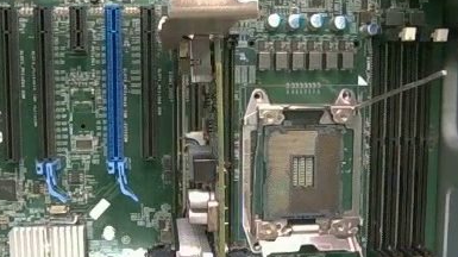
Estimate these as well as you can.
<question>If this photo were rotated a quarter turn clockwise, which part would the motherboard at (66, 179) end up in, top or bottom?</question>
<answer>top</answer>
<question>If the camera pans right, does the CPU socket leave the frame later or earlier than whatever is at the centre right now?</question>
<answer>later</answer>
